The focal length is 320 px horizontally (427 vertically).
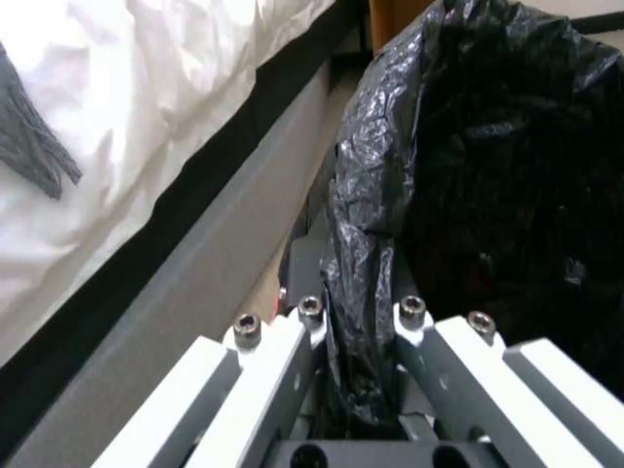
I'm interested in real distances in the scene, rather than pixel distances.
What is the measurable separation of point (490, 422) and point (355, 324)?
40mm

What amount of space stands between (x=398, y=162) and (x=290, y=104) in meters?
0.782

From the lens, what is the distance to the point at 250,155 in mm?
693

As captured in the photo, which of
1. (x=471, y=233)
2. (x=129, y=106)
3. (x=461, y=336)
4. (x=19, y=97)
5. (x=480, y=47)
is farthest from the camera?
(x=129, y=106)

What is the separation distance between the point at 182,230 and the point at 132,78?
7.77 inches

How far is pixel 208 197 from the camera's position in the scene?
57.9 centimetres

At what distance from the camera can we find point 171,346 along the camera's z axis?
0.513m

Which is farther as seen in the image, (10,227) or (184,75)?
(184,75)

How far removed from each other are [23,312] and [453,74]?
410mm

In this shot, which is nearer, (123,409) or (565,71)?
(565,71)

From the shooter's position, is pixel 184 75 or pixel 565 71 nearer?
pixel 565 71

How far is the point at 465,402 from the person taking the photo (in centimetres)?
7.4

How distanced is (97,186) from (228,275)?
0.953 ft

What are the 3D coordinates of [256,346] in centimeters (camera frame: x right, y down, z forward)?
(-1.6, 2.5, 9.2)

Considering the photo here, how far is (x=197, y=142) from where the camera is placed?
0.512 metres

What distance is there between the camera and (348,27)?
1213 mm

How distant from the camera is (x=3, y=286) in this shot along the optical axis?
0.292 meters

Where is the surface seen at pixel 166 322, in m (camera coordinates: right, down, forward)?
(-0.228, 0.106, 0.497)

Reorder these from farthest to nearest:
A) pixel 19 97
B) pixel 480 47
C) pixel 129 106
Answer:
1. pixel 129 106
2. pixel 19 97
3. pixel 480 47

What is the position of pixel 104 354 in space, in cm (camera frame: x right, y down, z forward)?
(-27.4, 12.1, 41.6)

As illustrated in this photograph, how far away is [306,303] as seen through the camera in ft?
0.331

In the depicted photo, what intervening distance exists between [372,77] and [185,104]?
415mm

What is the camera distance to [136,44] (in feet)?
1.271
